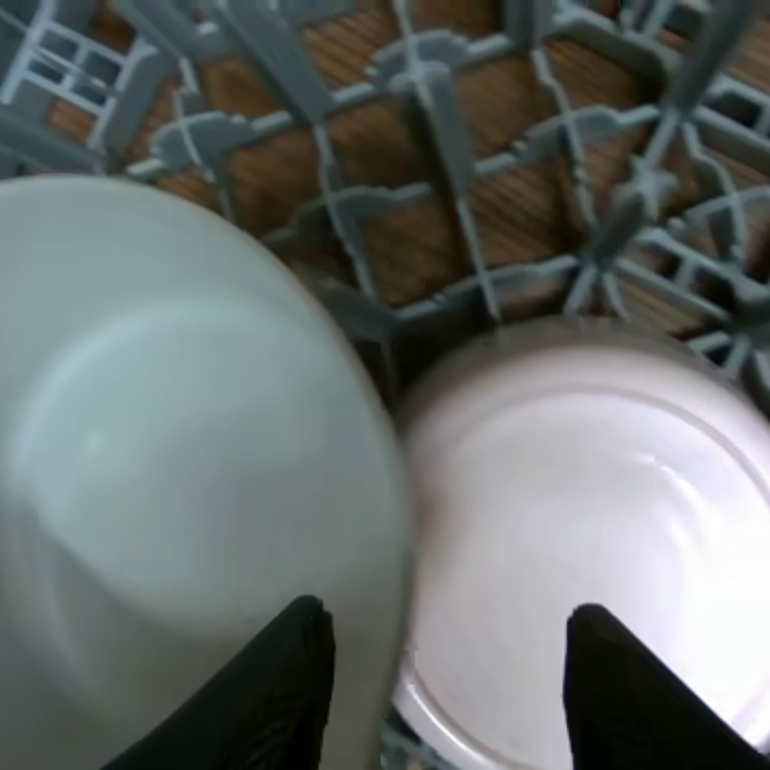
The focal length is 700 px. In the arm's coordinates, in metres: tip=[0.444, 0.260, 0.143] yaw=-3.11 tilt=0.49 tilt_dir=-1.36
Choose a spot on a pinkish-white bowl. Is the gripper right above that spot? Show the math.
Pinkish-white bowl: at (621, 537)
Spot straight below the gripper: (468, 554)
Gap right in the picture ≈ 0.031 m
Gap up in the picture ≈ 0.004 m
Picture right, in the arm's axes = (cos(yaw), sin(yaw)) = (cos(-3.11), sin(-3.11)) = (-1.000, -0.032)
Picture up, in the arm's axes = (-sin(yaw), cos(yaw)) = (0.032, -1.000)
Move = gap right × picture right + gap up × picture up = 0.031 × (-1.000, -0.032) + 0.004 × (0.032, -1.000) = (-0.031, -0.005) m
Goal = tip + move = (0.444, 0.260) + (-0.031, -0.005) = (0.413, 0.255) m
Distance to move = √((-0.031)² + (-0.005)²) = 0.031 m
Lined up (within 0.02 m)? 0.031 ≥ 0.02, so no
